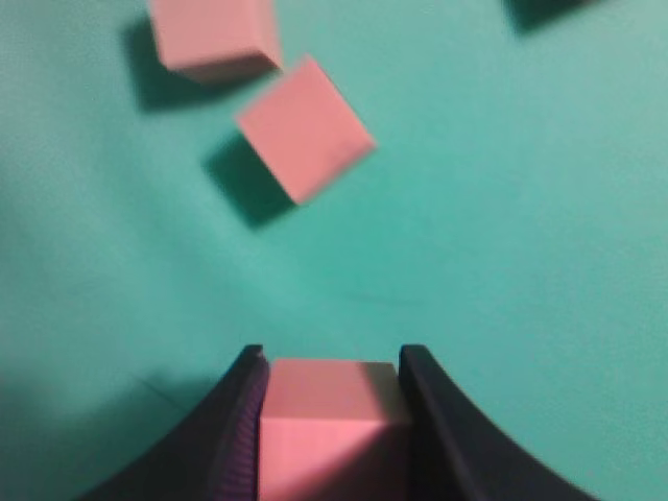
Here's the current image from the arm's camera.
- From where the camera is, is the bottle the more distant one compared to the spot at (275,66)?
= not in view
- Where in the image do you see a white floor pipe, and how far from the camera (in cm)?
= white floor pipe not found
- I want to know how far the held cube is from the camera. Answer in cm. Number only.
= 9.7
